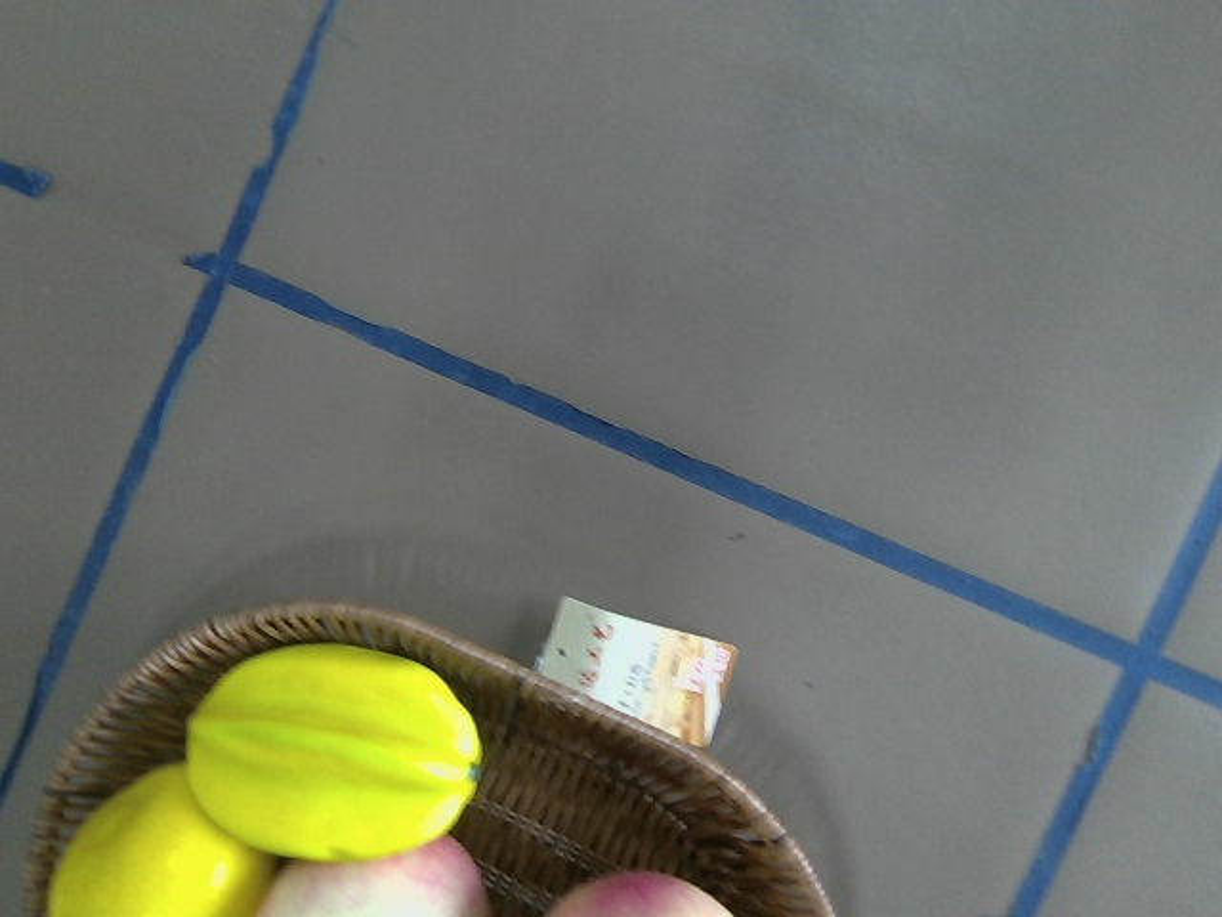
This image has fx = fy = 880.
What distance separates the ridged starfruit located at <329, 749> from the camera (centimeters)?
29
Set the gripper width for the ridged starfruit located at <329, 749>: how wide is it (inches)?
3
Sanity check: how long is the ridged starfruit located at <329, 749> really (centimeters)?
10
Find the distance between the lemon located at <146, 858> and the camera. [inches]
12
